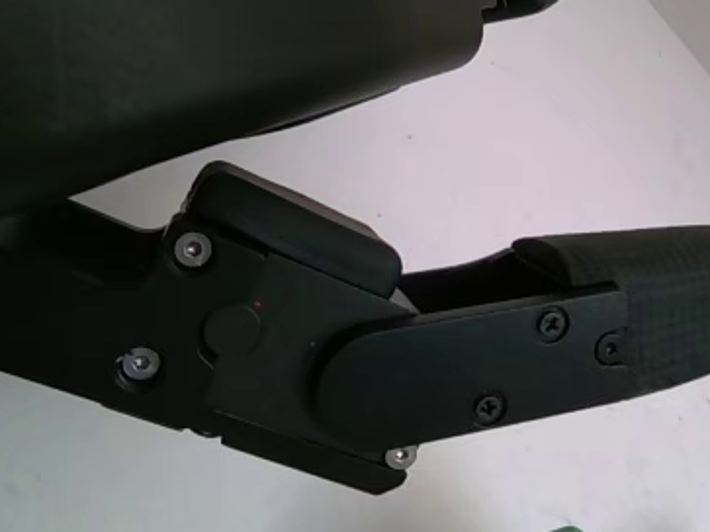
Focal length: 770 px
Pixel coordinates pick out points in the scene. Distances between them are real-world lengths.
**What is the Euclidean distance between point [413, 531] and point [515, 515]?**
Point [413, 531] and point [515, 515] sit about 1.3 in from each other.

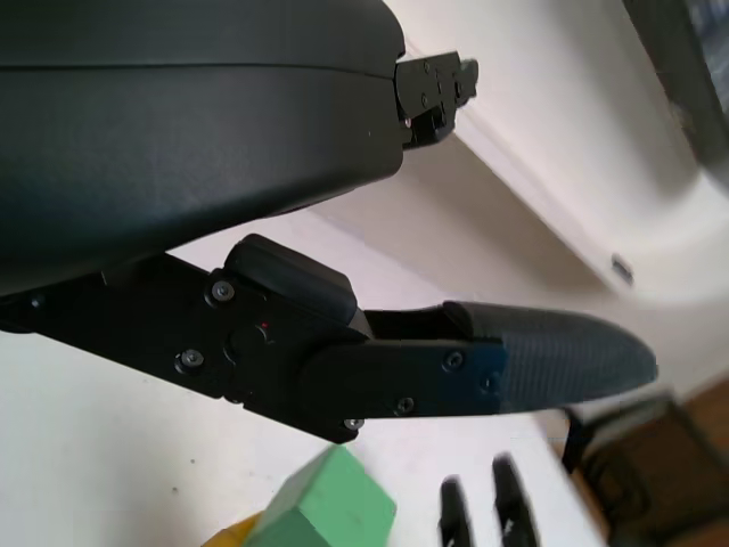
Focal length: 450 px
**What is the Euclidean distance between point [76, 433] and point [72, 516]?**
Point [76, 433] and point [72, 516] sit about 1.7 in from each other.

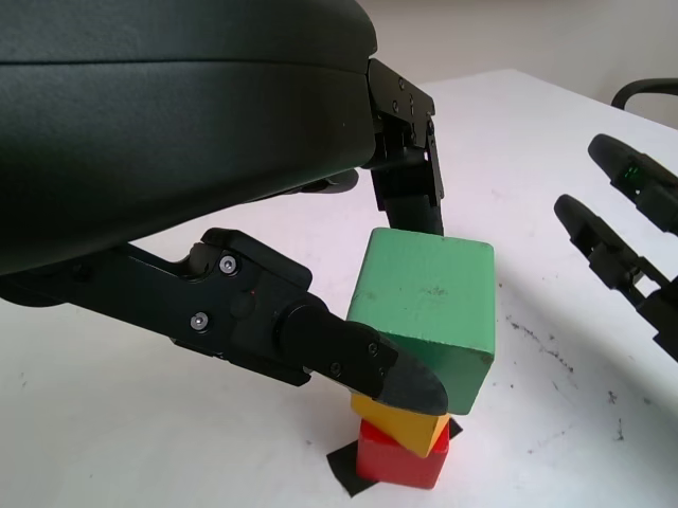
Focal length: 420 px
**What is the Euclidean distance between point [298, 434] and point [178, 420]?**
Point [298, 434] and point [178, 420] sit about 2.9 in from each other.

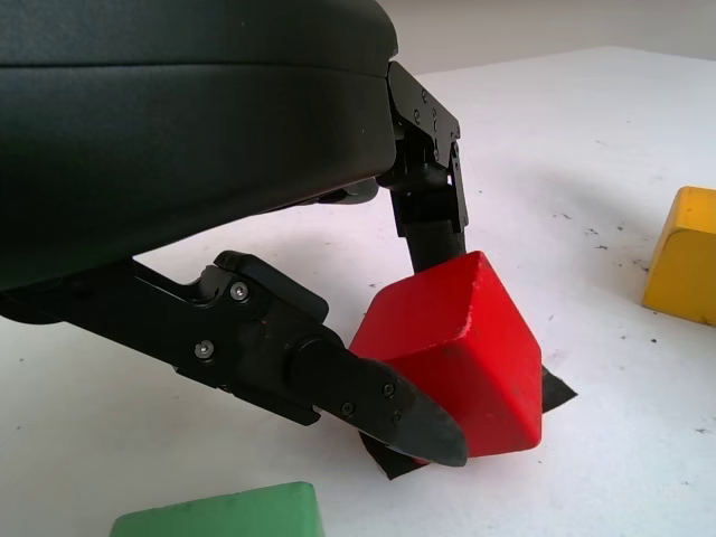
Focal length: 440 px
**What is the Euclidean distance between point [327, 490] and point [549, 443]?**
Point [327, 490] and point [549, 443] sit about 3.2 in from each other.

